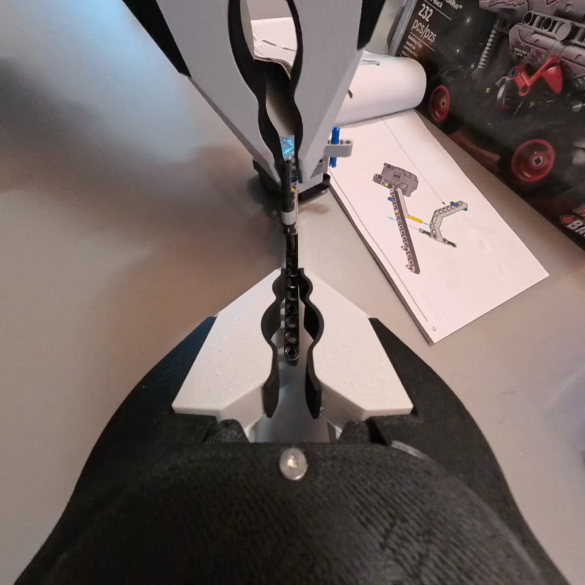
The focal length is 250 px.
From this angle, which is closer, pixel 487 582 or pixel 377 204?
pixel 487 582

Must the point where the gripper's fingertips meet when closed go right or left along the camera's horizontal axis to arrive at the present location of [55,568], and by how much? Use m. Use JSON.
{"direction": "left", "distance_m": 0.039}

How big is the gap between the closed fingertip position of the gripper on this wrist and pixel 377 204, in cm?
10.2

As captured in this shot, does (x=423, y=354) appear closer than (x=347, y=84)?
No

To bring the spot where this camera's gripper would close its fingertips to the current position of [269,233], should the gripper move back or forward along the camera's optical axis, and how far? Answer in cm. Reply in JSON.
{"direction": "forward", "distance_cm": 2.7}

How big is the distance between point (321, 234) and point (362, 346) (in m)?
0.121

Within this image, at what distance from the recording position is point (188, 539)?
0.040m

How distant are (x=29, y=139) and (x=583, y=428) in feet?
1.415

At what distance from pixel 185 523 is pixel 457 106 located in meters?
0.326

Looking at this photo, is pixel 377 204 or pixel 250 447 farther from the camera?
pixel 377 204

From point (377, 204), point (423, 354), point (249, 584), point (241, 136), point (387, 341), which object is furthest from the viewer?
point (377, 204)

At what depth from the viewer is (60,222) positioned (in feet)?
0.530

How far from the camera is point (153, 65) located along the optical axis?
0.737 feet

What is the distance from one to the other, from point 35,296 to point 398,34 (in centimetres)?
38.2

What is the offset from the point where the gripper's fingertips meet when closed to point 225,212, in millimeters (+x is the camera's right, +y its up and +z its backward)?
(-50, 45, -28)

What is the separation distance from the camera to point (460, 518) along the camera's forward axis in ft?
0.140

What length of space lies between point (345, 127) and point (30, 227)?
9.93 inches

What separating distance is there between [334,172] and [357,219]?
0.157 feet

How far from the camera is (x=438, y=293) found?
0.589 feet

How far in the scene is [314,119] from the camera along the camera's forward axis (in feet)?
0.333

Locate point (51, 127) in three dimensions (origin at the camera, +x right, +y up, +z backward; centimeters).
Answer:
(-18.3, 12.5, -18.6)

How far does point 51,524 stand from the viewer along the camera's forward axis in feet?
0.365

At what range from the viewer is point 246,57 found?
3.63 inches

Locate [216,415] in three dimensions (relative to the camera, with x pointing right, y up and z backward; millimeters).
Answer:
(-19, -31, -63)

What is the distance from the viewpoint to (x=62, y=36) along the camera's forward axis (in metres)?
0.222

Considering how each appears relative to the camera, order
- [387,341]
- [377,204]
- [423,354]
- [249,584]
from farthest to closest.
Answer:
[377,204] → [423,354] → [387,341] → [249,584]

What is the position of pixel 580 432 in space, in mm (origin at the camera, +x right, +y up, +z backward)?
(185, -90, -157)
